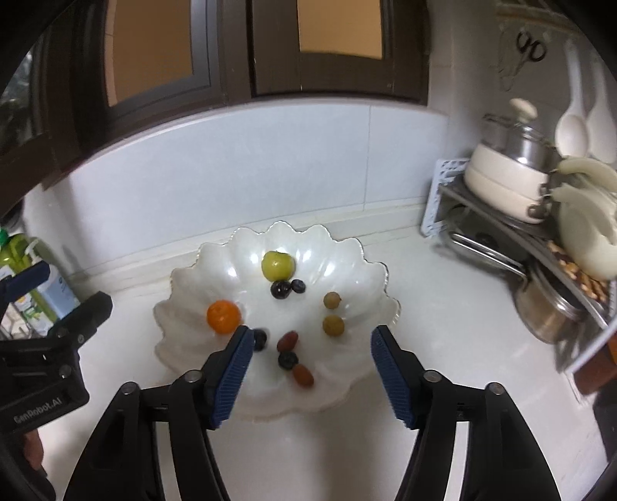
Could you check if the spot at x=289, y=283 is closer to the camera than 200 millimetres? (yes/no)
no
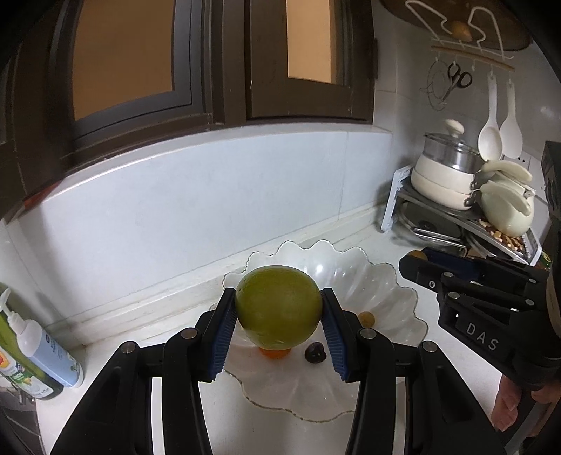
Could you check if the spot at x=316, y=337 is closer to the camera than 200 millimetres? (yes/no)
no
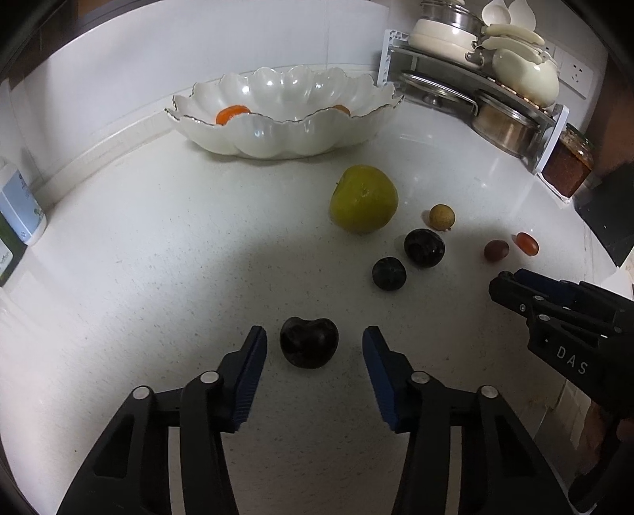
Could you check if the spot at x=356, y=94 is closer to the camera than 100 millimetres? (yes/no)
no
